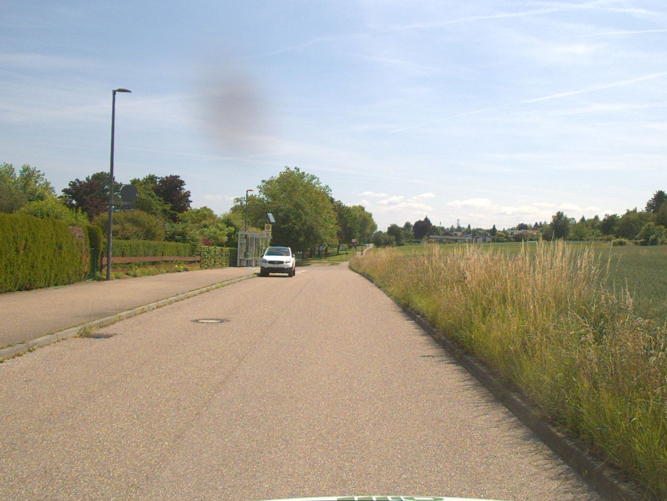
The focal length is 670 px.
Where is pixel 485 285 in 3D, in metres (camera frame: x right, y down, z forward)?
(2.34, 0.52, 10.33)

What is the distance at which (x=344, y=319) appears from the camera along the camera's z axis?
14.6 m

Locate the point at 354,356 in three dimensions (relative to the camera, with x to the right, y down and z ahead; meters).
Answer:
(0.30, 1.44, 9.67)

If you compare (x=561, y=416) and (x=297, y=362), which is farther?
(x=297, y=362)

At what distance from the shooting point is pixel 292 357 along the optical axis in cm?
958

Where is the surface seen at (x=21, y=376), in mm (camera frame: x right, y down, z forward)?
(-3614, 1395, 7933)

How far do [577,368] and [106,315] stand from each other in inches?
406

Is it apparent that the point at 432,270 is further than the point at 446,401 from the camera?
Yes

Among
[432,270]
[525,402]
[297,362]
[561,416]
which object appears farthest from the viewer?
[432,270]

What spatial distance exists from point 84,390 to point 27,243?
11.3 meters

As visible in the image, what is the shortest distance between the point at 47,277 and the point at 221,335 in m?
8.78

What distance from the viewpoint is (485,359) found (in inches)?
329

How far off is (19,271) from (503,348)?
1340cm

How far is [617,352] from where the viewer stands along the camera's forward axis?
4.63 m

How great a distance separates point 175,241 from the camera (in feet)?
124

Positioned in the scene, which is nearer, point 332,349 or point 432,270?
point 332,349

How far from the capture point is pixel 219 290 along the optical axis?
23.6 metres

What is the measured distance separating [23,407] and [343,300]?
13.8 metres

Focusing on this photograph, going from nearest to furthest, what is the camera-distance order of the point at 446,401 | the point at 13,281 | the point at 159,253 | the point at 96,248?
the point at 446,401, the point at 13,281, the point at 96,248, the point at 159,253

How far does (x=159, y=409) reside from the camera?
6452 mm

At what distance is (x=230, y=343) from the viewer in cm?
1071

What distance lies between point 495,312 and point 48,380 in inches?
219

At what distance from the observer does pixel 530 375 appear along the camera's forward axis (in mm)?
6393
